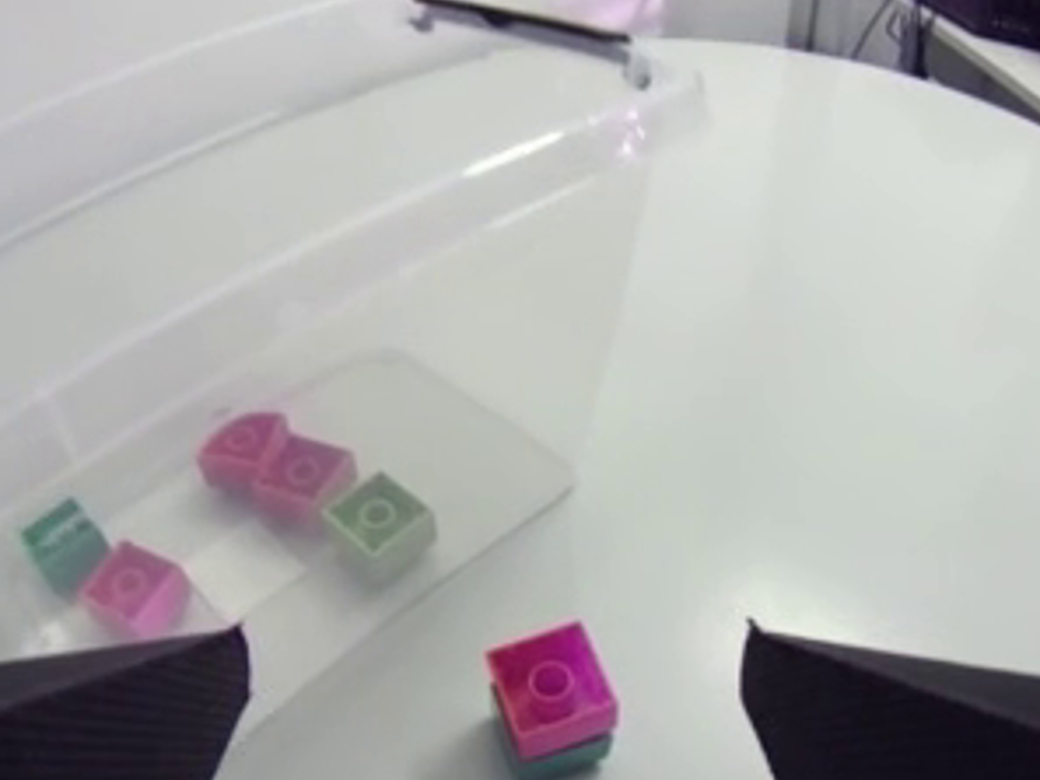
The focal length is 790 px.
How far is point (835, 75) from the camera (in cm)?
76.4
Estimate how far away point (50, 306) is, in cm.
27.3
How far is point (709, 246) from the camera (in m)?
0.485
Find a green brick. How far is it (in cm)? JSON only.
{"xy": [379, 522], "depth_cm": 25.2}
